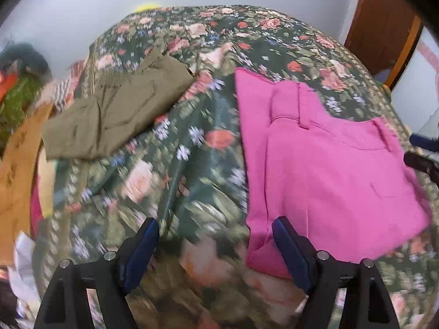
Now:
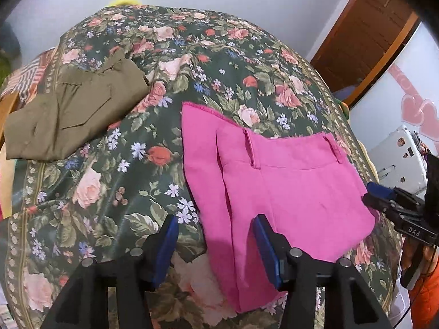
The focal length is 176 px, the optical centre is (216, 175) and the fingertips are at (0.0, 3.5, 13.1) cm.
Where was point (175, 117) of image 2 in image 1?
[230, 98]
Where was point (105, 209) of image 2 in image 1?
[167, 201]
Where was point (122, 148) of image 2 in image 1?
[175, 136]
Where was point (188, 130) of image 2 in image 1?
[245, 100]
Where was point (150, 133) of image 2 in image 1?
[206, 117]
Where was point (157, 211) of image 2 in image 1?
[221, 200]
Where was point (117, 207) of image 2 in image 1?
[179, 198]
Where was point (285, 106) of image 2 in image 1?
[332, 90]
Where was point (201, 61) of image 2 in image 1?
[242, 48]
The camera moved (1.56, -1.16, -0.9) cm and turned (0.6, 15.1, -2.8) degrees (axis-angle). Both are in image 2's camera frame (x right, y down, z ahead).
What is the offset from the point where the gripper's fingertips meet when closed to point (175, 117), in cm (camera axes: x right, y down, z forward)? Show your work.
Same point in image 1: (230, 98)
Lens distortion: too large to triangulate
Depth by eye ~ 17.0 cm
Right of the camera ~ -4.1 cm
Down from the camera ~ -5.9 cm
From the fingertips = (right, down, depth) - fingertips = (-4.1, -5.9, 17.0) - (0.0, 3.5, 13.1) = (-4.1, -9.4, 3.9) cm
Would closing now pinch that exact spot? no
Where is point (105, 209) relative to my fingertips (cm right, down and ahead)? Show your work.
Same point in image 1: (167, 201)
Lens distortion: too large to triangulate
Depth by eye ~ 12.5 cm
Right of the camera ~ -9.4 cm
Down from the camera ~ 2.9 cm
From the fingertips = (right, down, depth) - fingertips = (-9.4, 2.9, 12.5) - (0.0, 3.5, 13.1) = (-9.4, -0.6, -0.6) cm
Would closing now pinch that exact spot? no
